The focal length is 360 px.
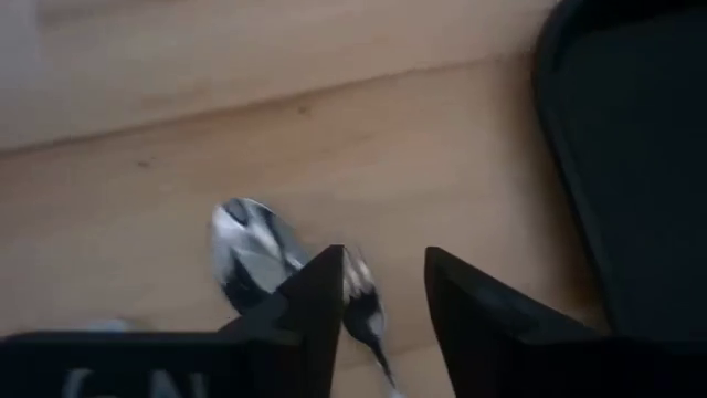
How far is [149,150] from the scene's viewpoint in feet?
0.573

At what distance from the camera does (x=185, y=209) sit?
0.568 feet

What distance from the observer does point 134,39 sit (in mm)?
180

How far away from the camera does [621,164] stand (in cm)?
19.1

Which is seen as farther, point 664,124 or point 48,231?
point 664,124

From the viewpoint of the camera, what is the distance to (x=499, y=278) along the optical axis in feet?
0.598

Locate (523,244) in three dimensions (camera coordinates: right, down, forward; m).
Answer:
(0.087, 0.022, 0.185)

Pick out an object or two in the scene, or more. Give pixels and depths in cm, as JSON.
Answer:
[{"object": "spoon", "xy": [250, 260], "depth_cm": 16.2}]

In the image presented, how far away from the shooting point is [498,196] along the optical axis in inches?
7.35

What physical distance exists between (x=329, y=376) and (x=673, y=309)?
200 mm

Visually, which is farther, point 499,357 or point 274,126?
point 274,126

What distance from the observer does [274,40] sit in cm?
18.6

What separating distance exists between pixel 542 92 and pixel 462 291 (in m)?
0.140

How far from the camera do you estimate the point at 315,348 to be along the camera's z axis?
2.50 inches

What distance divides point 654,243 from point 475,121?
0.377ft

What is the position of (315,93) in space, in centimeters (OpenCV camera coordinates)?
(-2.1, -5.6, 18.5)

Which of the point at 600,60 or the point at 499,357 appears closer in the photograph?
the point at 499,357

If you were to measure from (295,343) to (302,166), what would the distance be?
0.445 ft
